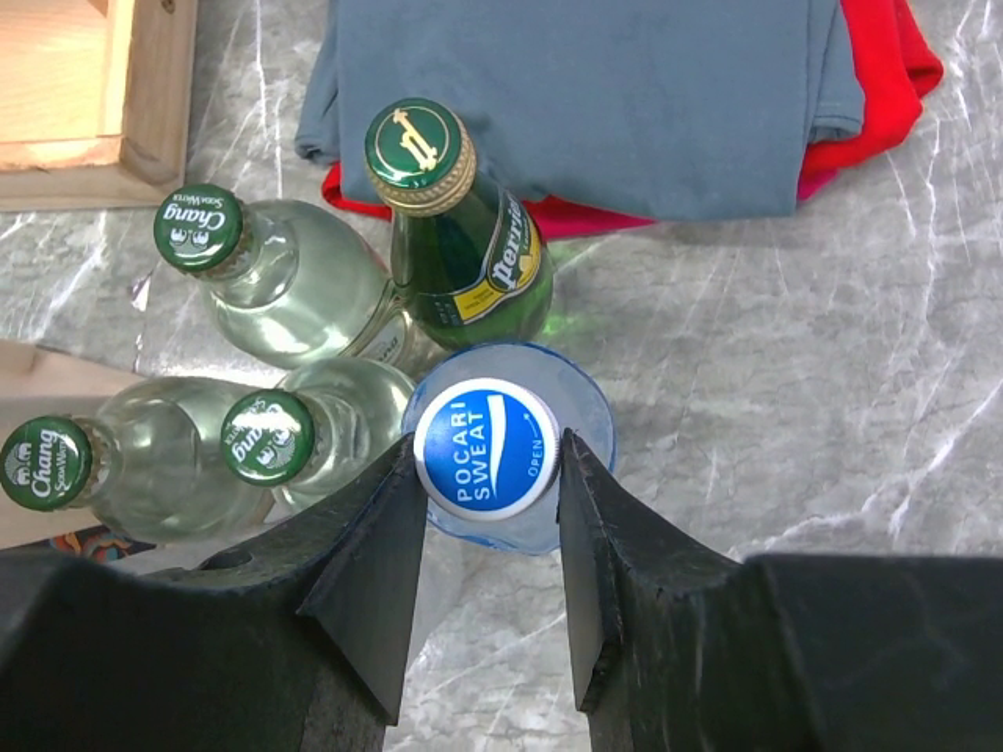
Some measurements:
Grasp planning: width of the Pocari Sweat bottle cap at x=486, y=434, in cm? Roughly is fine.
3 cm
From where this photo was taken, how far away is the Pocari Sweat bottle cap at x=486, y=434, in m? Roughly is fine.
0.13 m
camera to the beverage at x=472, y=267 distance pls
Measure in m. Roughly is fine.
0.21 m
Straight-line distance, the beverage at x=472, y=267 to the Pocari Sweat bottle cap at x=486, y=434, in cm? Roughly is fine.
9 cm
